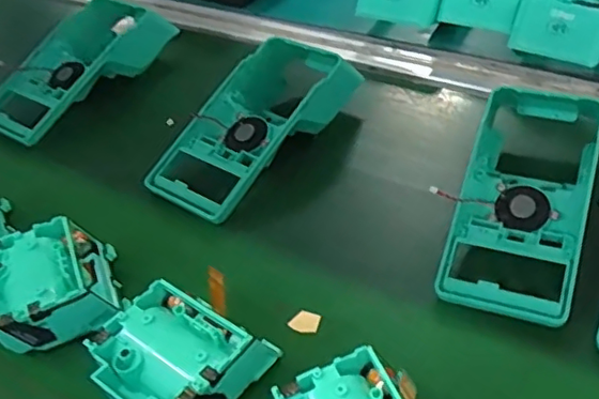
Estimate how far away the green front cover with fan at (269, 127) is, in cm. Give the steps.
Opposite edges: (323, 49), (182, 207)
Real span ≈ 17.0 cm
Span in pixels = √((323 - 182)² + (207 - 49)²) = 212 px
Focal length ≈ 620 px
Distance from the camera = focal length · real span / span in pixels = 620 · 17.0 / 212 = 49.7 cm
